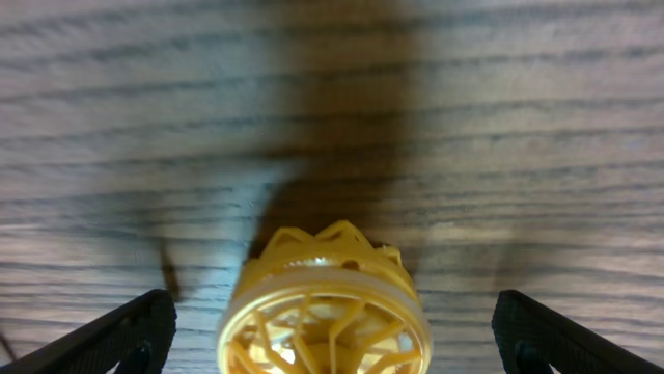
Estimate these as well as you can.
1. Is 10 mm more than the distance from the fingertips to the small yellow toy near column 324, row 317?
no
